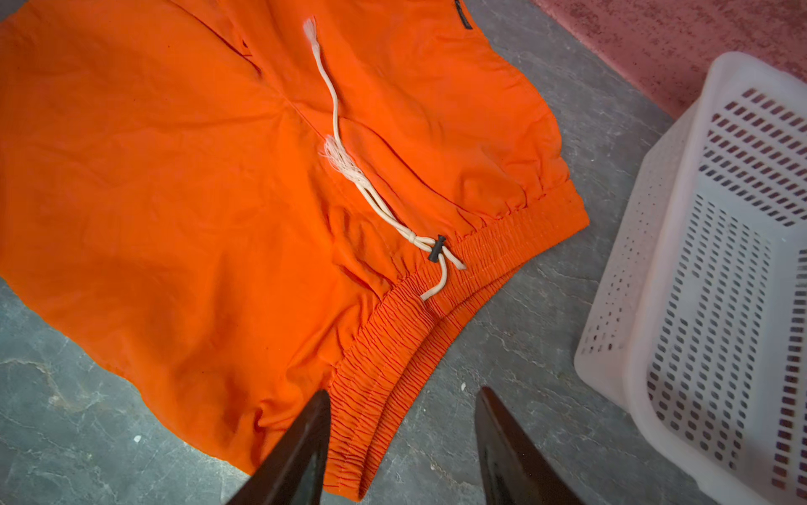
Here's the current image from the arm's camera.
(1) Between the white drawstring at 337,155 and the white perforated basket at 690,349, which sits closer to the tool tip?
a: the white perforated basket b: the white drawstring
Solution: b
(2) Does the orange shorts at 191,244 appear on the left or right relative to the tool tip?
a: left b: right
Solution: a
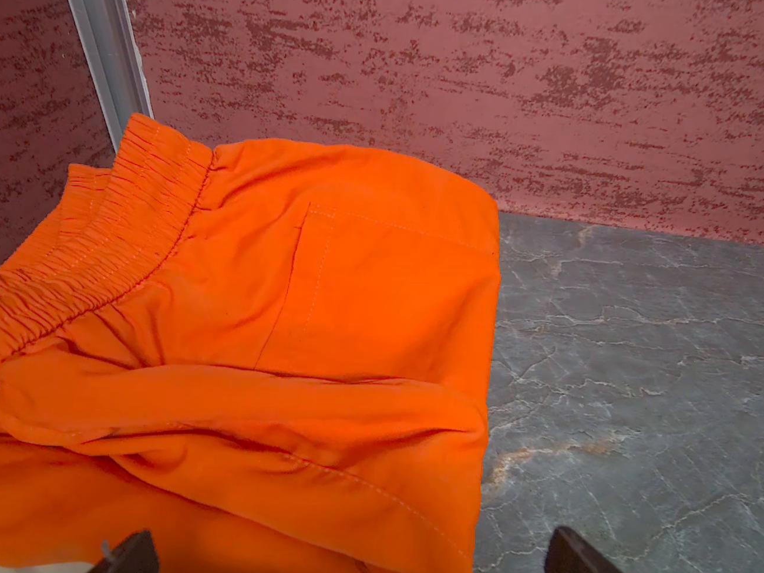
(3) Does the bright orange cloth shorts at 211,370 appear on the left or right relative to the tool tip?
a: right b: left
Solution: b
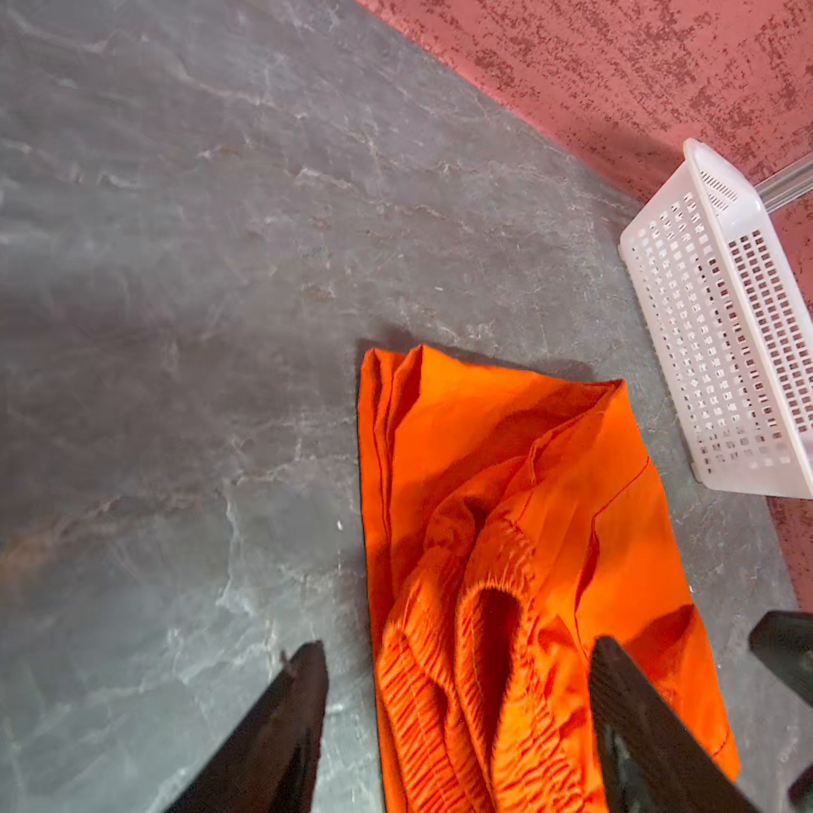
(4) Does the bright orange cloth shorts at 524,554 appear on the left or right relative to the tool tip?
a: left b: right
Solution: b
